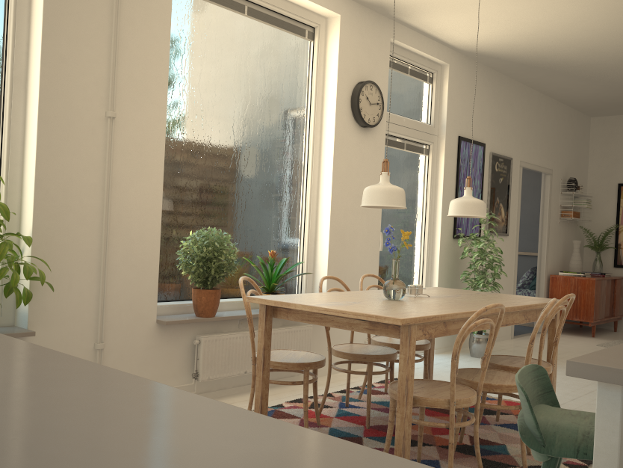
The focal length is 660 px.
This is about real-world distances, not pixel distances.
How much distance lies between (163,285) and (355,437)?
151 cm

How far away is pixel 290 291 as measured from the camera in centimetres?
499

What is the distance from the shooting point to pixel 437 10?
5286 millimetres

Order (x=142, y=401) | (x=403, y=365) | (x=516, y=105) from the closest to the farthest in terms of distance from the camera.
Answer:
(x=142, y=401) → (x=403, y=365) → (x=516, y=105)

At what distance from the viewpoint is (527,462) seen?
323cm

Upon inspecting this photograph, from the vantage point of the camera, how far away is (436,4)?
5140 millimetres

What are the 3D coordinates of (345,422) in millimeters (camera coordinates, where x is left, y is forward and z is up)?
(-194, 3793, -1081)

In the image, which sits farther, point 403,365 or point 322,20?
point 322,20

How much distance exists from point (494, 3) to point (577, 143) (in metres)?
4.43

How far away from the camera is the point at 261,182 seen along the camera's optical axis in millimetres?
4718

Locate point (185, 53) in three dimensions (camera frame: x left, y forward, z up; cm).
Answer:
(79, 417, 114)

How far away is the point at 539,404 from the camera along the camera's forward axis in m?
1.77

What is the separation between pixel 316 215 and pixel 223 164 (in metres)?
0.98

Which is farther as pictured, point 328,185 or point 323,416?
point 328,185

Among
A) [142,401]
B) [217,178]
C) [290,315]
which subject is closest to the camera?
[142,401]

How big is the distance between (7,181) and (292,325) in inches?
85.3

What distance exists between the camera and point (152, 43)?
3779 millimetres

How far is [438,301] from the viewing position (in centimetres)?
344

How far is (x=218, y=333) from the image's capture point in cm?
417

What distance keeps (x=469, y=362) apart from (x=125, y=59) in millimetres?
3978

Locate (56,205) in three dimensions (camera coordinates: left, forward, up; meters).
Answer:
(1.30, 3.37, 0.14)

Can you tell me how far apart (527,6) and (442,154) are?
5.29 ft

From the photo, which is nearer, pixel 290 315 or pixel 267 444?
pixel 267 444
